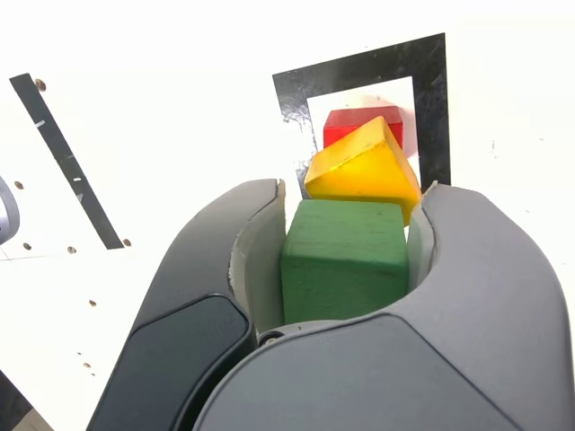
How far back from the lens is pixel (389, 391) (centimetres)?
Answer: 5.1 cm
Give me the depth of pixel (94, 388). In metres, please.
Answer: 0.446 m
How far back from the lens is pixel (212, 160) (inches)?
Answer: 9.8 in
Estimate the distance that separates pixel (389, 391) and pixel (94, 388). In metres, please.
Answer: 0.512 m
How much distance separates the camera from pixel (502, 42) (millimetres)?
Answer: 181 mm
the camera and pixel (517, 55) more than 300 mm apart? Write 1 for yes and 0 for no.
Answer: 0
